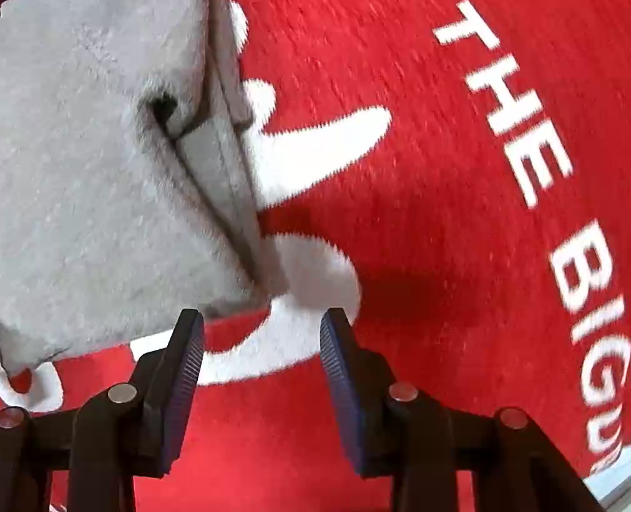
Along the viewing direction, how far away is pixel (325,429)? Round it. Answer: 18 centimetres
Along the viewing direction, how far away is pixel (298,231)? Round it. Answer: 18 centimetres
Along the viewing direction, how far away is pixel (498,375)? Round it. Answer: 16 centimetres
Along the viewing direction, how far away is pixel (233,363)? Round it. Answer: 18 centimetres
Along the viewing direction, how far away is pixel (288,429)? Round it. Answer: 18 centimetres
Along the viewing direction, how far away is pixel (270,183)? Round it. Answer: 18 centimetres
